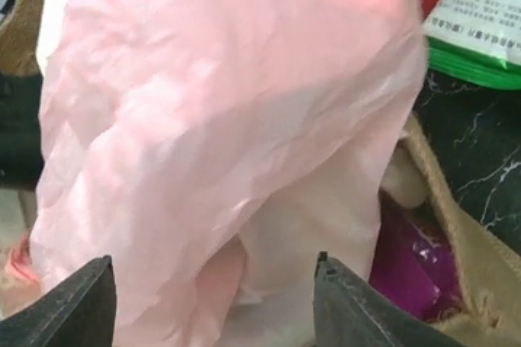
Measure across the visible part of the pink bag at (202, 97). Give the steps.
Real size ≈ 11.7 cm
Edges: (46, 85), (409, 113)
Apparent size = sqrt((409 - 46)^2 + (113 - 85)^2) = 364 px
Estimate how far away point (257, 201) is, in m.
0.18
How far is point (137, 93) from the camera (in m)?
0.18
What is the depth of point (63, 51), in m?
0.20
